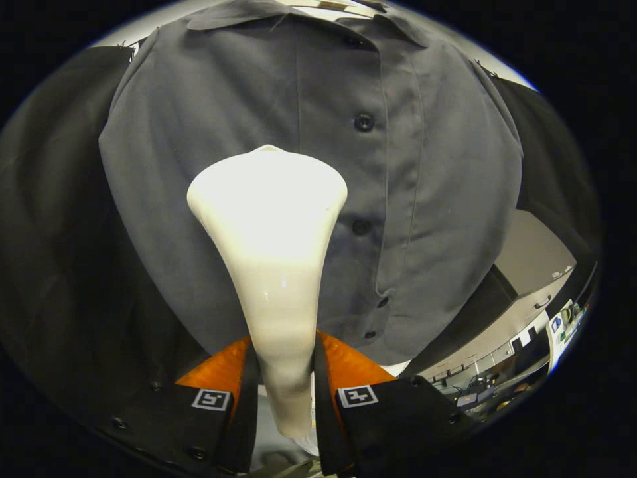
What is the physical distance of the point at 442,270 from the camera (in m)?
0.232

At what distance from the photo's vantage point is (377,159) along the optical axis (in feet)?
0.478

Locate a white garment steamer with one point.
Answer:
[269, 226]

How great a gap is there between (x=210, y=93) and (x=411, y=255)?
0.780ft

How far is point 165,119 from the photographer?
110mm

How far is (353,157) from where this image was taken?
0.142m

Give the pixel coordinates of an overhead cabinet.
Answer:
(531,252)

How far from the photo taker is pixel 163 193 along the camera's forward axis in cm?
13.8

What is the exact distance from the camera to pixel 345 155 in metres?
0.141

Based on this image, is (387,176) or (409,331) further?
(409,331)

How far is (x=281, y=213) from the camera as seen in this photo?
0.371 ft

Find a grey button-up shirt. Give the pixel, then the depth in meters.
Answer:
(226, 133), 0.121 meters

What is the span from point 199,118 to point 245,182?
73 mm

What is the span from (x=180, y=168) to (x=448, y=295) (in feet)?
1.129

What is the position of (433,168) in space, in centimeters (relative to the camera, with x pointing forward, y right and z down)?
(17.1, 10.8, -7.3)

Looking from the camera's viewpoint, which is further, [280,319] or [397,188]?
[397,188]

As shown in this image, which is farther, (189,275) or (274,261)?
(189,275)

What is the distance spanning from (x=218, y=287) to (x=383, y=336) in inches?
8.51

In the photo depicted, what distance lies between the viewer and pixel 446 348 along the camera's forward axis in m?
0.337

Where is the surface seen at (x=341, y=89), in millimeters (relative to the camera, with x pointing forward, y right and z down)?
(114, 21, -117)
